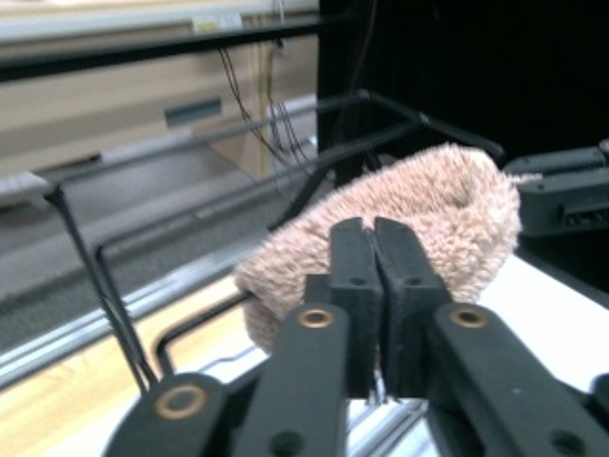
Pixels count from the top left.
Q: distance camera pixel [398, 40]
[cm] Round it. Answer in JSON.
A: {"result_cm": 132}
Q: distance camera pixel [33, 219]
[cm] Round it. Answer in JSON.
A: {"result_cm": 154}
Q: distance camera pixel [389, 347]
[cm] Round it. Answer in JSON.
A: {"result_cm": 8}
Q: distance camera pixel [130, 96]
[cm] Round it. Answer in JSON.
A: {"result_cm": 129}
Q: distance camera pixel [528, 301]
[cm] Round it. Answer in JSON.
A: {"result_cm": 49}
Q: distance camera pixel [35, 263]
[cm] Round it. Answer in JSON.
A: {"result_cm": 137}
